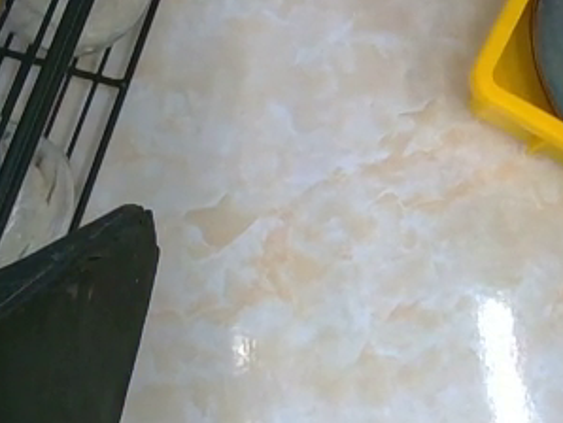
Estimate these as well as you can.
distance camera to the surface at (359, 304) (centimetres): 45.7
distant one of the surface at (254, 2), the surface at (118, 255): surface at (254, 2)
spatial distance the surface at (512, 229) to the surface at (556, 44) (centimetres): 12.9
estimated 3D distance, the surface at (393, 78) to the surface at (359, 304) (centimetres): 15.1
the surface at (393, 78) distance from viewpoint (centimetres): 48.5
the surface at (426, 72) distance to camera (centimetres): 48.8
the surface at (254, 2) to the surface at (118, 255) dist (centimetres): 38.2
the surface at (512, 229) distance from viewpoint (centimetres): 47.4
